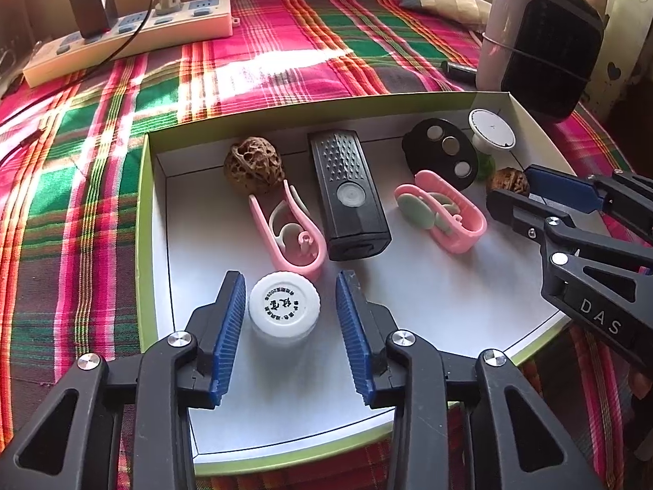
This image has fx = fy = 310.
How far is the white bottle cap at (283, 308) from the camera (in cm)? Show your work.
Real size ≈ 2.6 cm
Endpoints: (248, 308), (319, 308)
Size in pixels = 319 - 248 = 71 px
Distance from the camera = focal length × real size / size in pixels = 310 × 2.6 / 71 = 11.4 cm
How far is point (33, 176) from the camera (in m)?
0.171
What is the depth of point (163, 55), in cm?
26.1
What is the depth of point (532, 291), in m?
0.127
